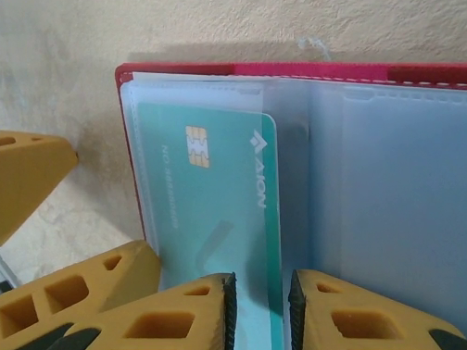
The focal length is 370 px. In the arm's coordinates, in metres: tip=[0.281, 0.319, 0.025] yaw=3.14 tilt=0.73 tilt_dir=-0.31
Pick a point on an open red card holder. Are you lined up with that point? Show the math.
Open red card holder: at (338, 73)
Where the gripper would land if lowered straight down: (265, 287)
Error right in the picture ≈ 0.013 m
Error up in the picture ≈ 0.054 m
Picture right, in the arm's axes = (cos(yaw), sin(yaw)) = (cos(3.14), sin(3.14)) = (-1.000, 0.002)
Picture up, in the arm's axes = (-sin(yaw), cos(yaw)) = (-0.002, -1.000)
Move = error right · picture right + error up · picture up = 0.013 · (-1.000, 0.002) + 0.054 · (-0.002, -1.000) = (-0.013, -0.054) m
New position = tip + move = (0.281, 0.319) + (-0.013, -0.054) = (0.268, 0.265) m
Distance to move = √((-0.013)² + (-0.054)²) = 0.056 m
Lined up (within 0.02 m)? 0.056 ≥ 0.02, so no
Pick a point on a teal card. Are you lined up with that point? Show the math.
Teal card: at (218, 205)
Where the gripper would land if lowered straight down: (265, 287)
Error right in the picture ≈ -0.015 m
Error up in the picture ≈ 0.019 m
Picture right, in the arm's axes = (cos(yaw), sin(yaw)) = (cos(3.14), sin(3.14)) = (-1.000, 0.002)
Picture up, in the arm's axes = (-sin(yaw), cos(yaw)) = (-0.002, -1.000)
Move = error right · picture right + error up · picture up = -0.015 · (-1.000, 0.002) + 0.019 · (-0.002, -1.000) = (0.015, -0.019) m
New position = tip + move = (0.281, 0.319) + (0.015, -0.019) = (0.296, 0.300) m
Distance to move = √(0.015² + (-0.019)²) = 0.024 m
Lined up (within 0.02 m)? 0.024 ≥ 0.02, so no
